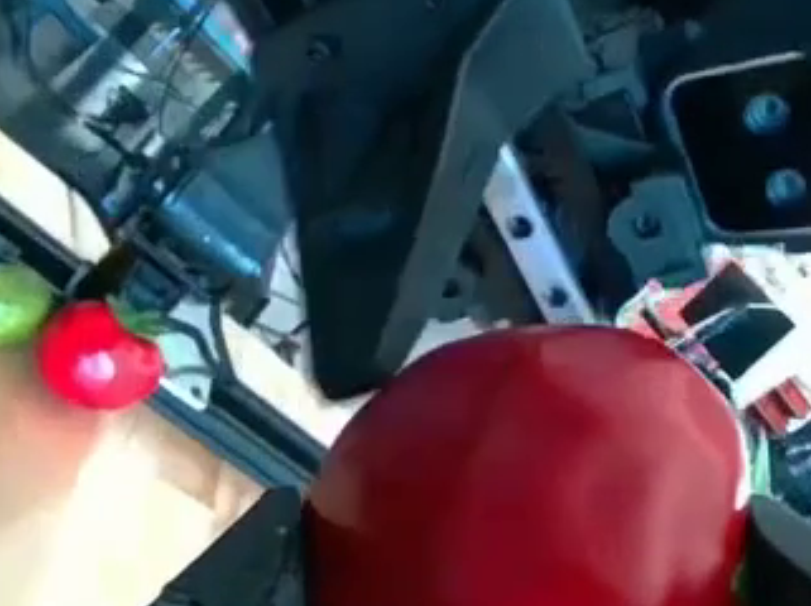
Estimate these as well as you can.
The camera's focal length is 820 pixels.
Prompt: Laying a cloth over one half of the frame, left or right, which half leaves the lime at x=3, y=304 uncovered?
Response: right

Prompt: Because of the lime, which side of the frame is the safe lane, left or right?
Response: right

